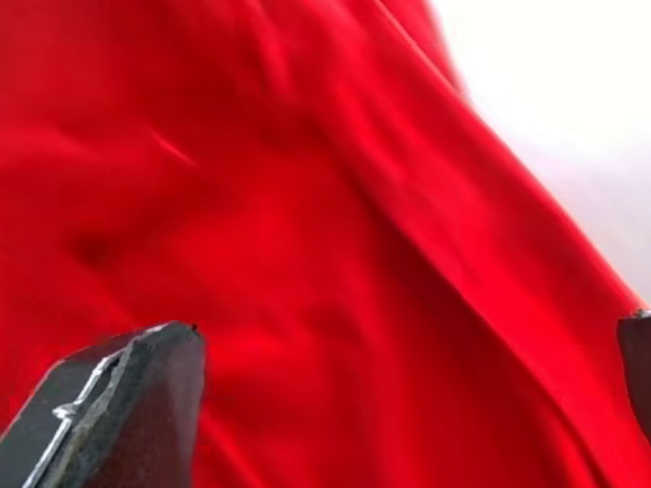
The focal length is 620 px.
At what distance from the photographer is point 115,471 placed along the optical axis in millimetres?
64

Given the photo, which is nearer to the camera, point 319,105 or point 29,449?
point 29,449

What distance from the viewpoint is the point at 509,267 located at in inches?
7.48

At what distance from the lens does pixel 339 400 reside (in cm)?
16.9

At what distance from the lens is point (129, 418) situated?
0.07 metres

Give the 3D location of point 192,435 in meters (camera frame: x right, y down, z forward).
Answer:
(-0.020, 0.029, 0.093)

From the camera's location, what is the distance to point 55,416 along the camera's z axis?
6.6 centimetres

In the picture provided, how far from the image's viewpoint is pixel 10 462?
0.201 feet

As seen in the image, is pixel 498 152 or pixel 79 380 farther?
pixel 498 152

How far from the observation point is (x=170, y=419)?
81 millimetres

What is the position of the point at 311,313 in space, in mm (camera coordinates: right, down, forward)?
(-4, 21, 185)

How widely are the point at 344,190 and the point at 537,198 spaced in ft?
0.21

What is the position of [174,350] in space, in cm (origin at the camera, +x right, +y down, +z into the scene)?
(-2.0, 1.5, 8.4)

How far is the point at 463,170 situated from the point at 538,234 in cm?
3.4

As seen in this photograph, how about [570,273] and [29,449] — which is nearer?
[29,449]

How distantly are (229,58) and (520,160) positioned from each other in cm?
10.9

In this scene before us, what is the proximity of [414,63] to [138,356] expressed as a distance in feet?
0.58

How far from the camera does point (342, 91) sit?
8.63 inches

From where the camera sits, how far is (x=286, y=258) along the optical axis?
0.644 ft

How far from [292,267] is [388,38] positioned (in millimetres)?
98
